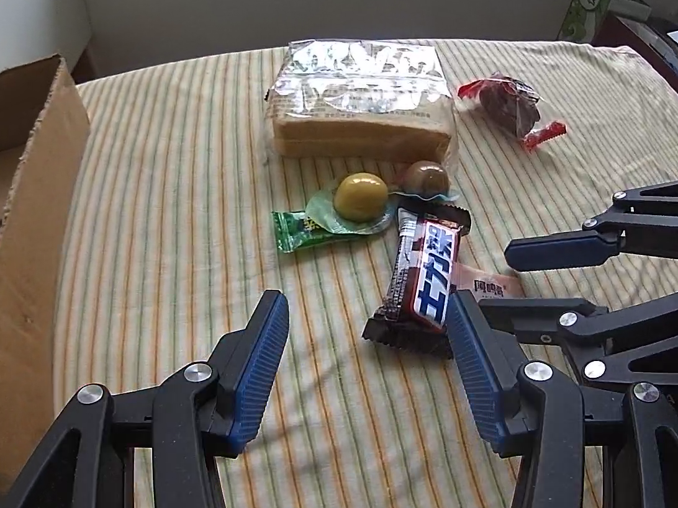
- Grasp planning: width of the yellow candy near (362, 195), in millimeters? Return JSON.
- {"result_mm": 27}
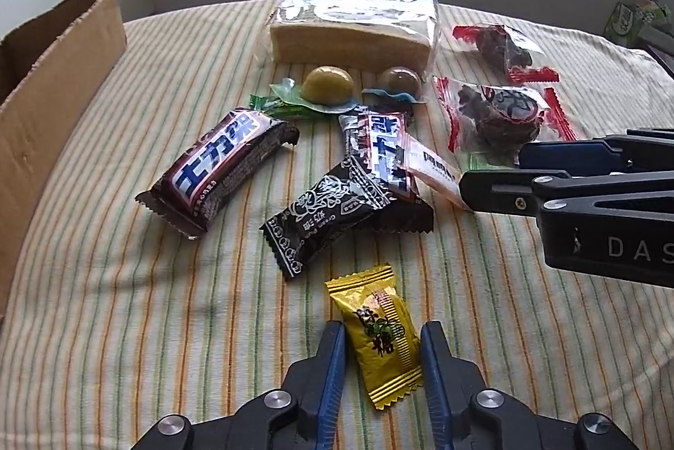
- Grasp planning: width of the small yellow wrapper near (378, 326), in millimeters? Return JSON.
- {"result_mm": 21}
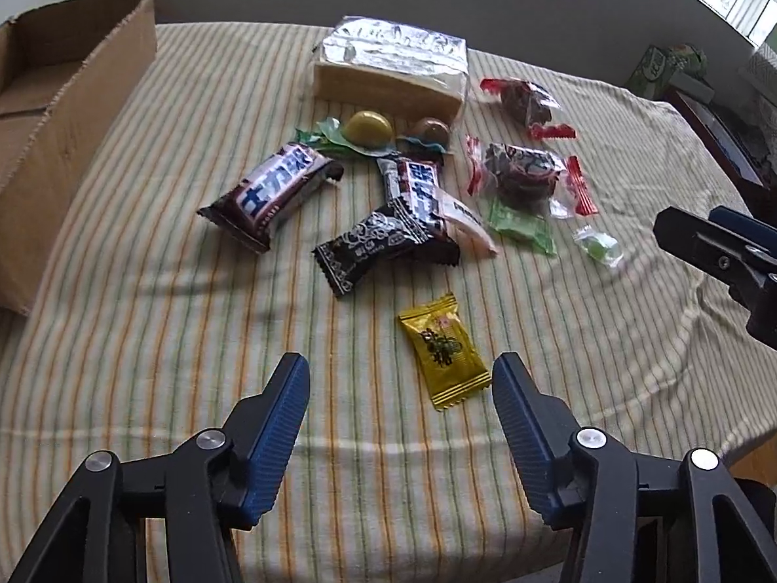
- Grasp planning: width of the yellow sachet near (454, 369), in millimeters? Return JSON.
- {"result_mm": 24}
